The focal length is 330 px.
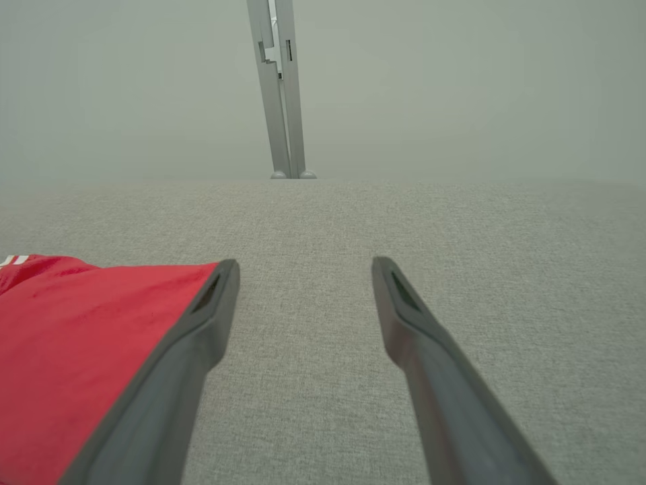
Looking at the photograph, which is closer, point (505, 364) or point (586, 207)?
point (505, 364)

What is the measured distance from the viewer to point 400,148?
0.70 meters

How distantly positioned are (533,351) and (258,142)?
64.5 centimetres

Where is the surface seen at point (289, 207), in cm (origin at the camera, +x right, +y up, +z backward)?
(-3.9, 4.0, -38.4)

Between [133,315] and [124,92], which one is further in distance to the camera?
[124,92]

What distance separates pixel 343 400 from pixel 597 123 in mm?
711

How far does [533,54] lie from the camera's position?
0.57m

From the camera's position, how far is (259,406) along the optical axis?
0.20m

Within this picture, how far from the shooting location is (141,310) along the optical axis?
23.0 cm

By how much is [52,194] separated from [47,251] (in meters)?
0.19

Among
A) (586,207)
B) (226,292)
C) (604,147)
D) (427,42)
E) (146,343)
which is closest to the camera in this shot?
(226,292)

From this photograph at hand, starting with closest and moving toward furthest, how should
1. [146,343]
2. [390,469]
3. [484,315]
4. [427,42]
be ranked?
[390,469]
[146,343]
[484,315]
[427,42]

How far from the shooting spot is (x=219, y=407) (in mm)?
203

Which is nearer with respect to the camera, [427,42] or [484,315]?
[484,315]

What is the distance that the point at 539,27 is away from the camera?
55.1 centimetres

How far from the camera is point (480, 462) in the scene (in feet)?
0.19

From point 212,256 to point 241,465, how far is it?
182 millimetres

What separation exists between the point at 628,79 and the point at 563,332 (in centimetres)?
59.0

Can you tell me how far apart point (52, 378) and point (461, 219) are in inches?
14.38

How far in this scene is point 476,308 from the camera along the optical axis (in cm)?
25.5

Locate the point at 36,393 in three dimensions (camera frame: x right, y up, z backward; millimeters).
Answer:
(-174, -92, -184)

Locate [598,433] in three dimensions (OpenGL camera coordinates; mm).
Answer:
(149, -104, -188)

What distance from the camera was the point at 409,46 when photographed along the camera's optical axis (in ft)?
1.93
